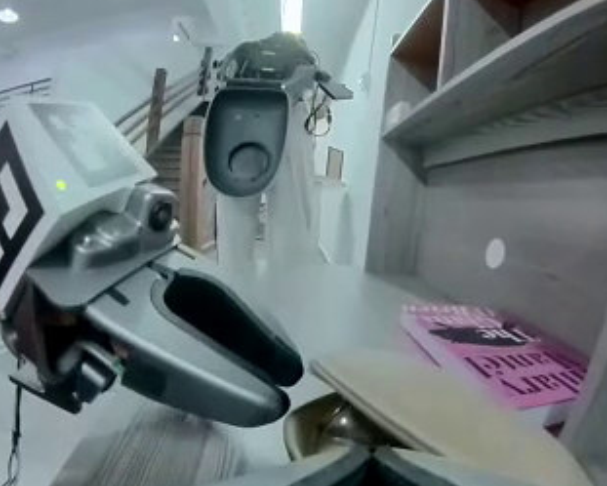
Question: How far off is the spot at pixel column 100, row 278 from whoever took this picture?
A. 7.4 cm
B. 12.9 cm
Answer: B. 12.9 cm

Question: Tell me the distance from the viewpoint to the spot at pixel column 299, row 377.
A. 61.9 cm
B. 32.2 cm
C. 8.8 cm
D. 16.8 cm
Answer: D. 16.8 cm

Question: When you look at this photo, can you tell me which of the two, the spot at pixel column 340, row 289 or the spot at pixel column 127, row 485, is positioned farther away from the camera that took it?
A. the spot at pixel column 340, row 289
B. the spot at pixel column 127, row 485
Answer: A. the spot at pixel column 340, row 289

